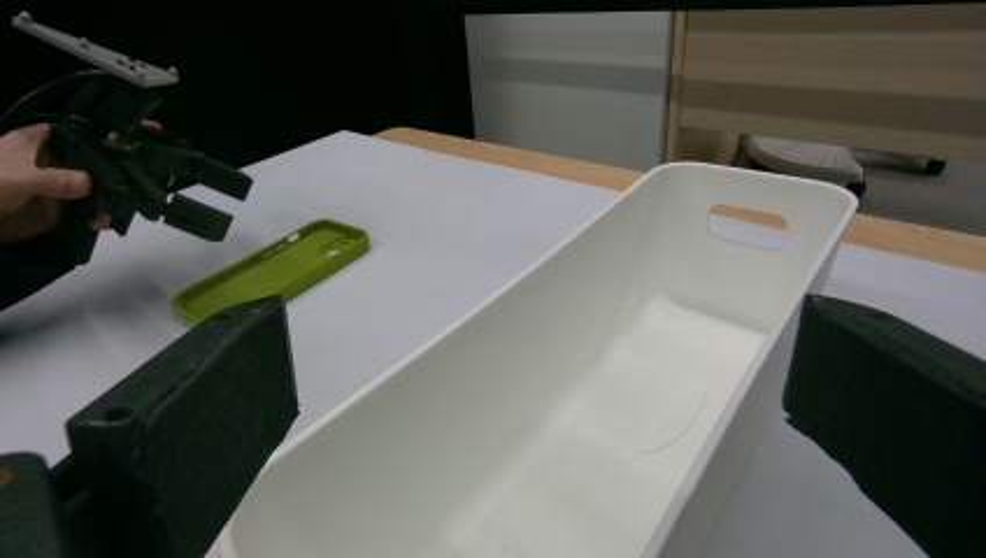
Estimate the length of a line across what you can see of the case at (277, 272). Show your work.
Actual span ~ 15.4 cm
Edges: (187, 322), (358, 229)
Span in the image = sqrt((358 - 187)**2 + (322 - 229)**2) = 195 px
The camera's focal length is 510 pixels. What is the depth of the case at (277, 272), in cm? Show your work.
Distance = focal length * actual span / span in the image = 510 * 15.4 / 195 = 40.3 cm
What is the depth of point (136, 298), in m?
0.41
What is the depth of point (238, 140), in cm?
122.8
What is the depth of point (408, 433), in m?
0.18
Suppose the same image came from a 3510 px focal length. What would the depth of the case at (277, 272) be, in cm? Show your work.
Distance = focal length * actual span / span in the image = 3510 * 15.4 / 195 = 277.2 cm
